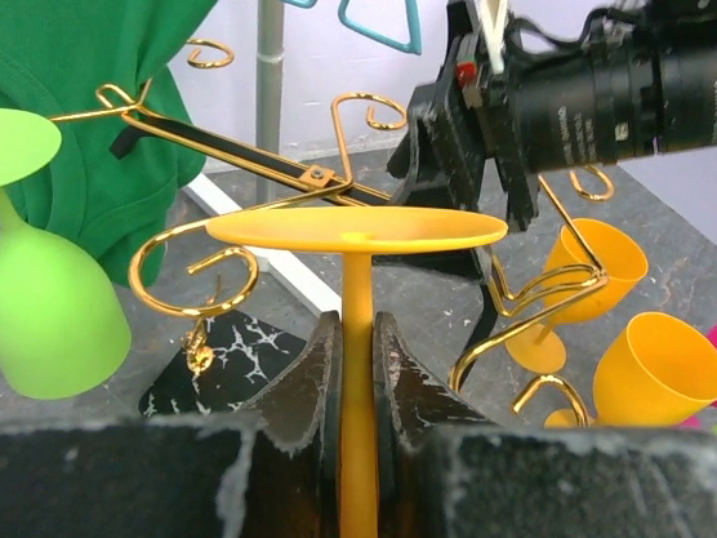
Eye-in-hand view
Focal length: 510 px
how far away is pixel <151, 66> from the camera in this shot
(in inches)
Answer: 12.6 inches
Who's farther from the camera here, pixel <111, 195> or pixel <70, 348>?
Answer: Pixel <111, 195>
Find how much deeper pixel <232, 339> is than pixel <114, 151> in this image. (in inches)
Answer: 6.8 inches
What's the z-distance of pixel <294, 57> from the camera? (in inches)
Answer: 25.5 inches
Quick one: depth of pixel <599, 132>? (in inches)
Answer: 8.3 inches
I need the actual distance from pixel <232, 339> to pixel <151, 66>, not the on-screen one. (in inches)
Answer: 11.0 inches
